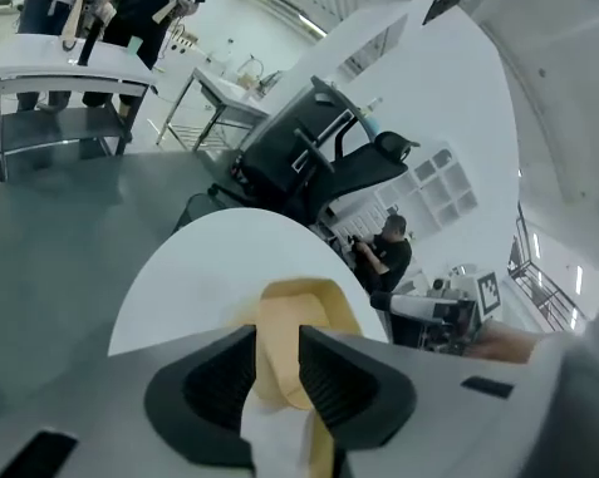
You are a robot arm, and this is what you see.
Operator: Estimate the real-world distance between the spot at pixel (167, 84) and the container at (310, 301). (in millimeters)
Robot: 3475
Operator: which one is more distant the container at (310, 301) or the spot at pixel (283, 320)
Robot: container at (310, 301)
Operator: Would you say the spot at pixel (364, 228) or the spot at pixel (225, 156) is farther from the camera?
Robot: spot at pixel (364, 228)
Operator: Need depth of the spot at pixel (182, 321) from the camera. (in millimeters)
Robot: 133
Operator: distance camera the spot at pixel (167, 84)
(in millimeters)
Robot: 1923
